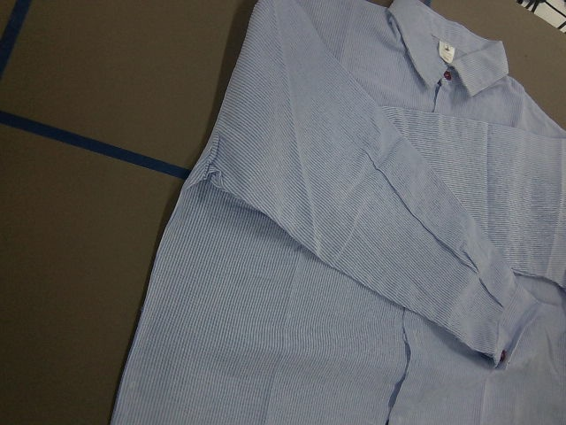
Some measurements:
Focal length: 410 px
The actual distance between point column 152, row 390 and point column 177, row 140 is close to 21.5 centimeters.
Point column 177, row 140 has a depth from the camera of 37.3 centimeters.
The distance of point column 442, row 127 from point column 277, row 284 is about 28.7 centimeters.
